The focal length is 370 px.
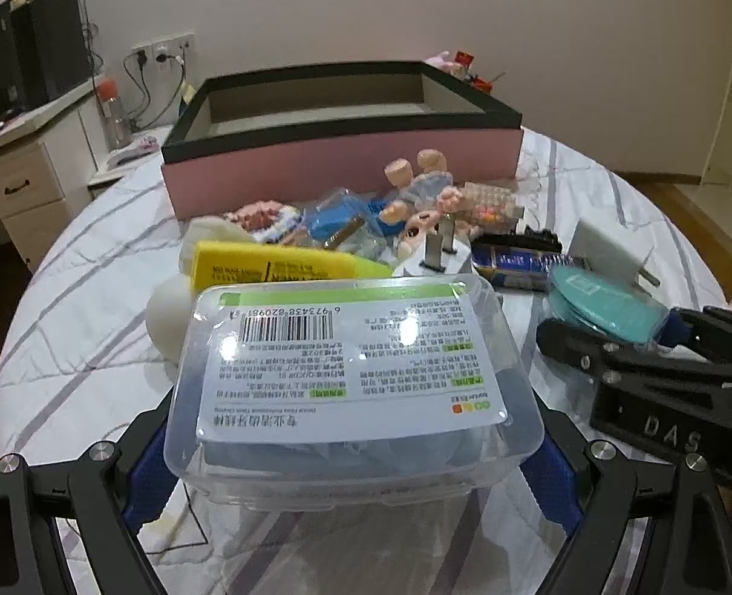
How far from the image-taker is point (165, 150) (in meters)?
0.211

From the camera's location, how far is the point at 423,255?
145 millimetres

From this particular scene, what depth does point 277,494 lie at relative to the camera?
0.081 meters

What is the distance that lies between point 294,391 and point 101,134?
4.473ft

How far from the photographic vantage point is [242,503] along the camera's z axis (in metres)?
0.087

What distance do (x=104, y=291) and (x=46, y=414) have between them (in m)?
0.089

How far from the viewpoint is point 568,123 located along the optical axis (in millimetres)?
1527

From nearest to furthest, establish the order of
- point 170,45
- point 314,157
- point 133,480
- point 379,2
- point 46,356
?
point 133,480 → point 46,356 → point 314,157 → point 170,45 → point 379,2

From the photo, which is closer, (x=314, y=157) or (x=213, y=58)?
(x=314, y=157)

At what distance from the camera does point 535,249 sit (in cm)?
22.4

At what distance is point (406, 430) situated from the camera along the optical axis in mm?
78

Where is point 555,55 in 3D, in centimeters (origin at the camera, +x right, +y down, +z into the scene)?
(88.2, -106.8, 126.4)

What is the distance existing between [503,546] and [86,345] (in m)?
0.218

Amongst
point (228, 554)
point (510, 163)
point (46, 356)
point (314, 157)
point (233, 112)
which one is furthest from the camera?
point (233, 112)

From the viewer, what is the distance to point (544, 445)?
0.263ft

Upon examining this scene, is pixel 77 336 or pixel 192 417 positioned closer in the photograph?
pixel 192 417

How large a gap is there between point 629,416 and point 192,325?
5.16 inches

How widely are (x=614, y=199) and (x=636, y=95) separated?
203.4cm

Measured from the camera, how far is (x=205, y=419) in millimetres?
77

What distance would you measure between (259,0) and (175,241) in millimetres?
1212

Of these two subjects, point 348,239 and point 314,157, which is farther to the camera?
point 314,157

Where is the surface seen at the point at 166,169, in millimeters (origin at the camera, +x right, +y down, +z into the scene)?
(-137, -86, 218)

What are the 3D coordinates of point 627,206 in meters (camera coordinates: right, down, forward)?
(0.236, -0.076, 0.268)
